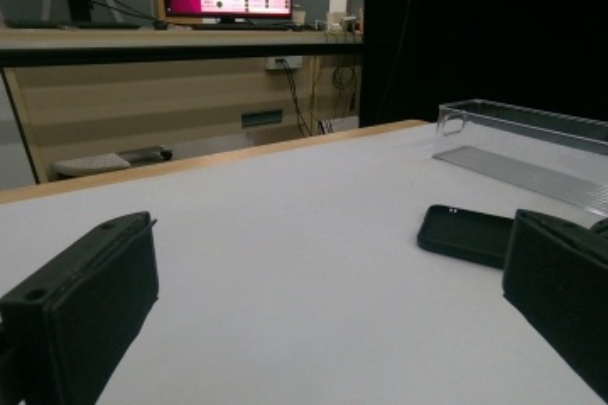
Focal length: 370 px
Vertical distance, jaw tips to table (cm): 12
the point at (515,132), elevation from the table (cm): 6
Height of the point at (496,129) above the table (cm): 6
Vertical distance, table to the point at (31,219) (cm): 0
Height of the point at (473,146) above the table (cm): 3
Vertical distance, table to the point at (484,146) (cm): 4
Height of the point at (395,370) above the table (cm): 0
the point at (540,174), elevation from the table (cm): 2
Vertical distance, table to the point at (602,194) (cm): 2
